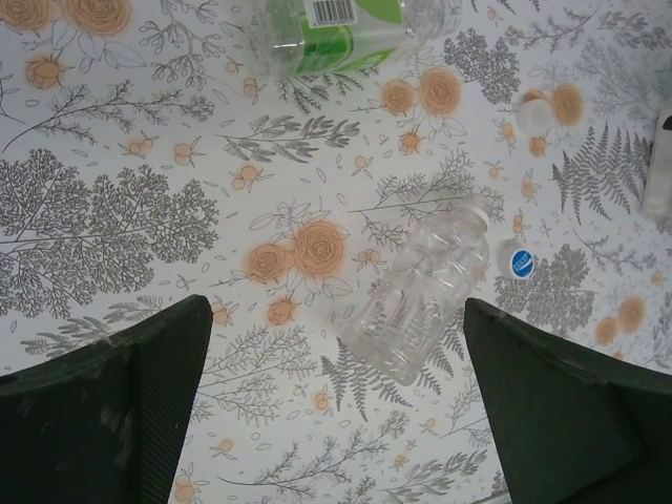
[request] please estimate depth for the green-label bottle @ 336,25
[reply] 260 mm
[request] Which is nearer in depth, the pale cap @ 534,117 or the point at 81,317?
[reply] the point at 81,317
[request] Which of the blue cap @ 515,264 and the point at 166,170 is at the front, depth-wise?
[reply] the point at 166,170
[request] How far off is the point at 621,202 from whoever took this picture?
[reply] 432 mm
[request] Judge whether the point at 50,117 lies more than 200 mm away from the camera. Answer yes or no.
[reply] yes
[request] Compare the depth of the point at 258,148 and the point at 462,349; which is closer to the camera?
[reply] the point at 258,148
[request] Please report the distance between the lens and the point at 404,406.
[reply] 356 mm
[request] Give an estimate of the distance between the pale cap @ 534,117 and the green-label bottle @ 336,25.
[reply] 225 mm
